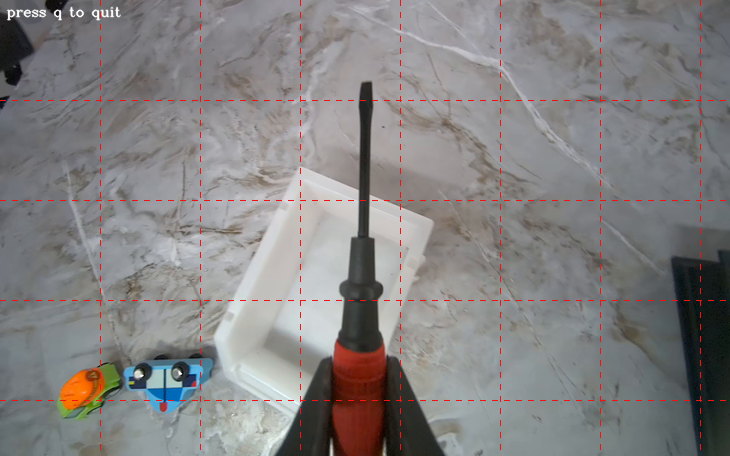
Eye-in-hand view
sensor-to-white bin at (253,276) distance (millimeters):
199
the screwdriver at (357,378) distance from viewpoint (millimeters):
79
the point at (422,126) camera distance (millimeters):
301
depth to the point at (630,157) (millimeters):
267
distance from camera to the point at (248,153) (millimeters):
316
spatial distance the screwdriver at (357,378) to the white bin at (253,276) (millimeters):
146
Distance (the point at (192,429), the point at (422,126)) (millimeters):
382
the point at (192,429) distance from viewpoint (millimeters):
249
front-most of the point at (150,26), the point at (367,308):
point at (367,308)
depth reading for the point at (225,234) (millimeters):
294
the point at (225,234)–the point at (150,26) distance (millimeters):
347
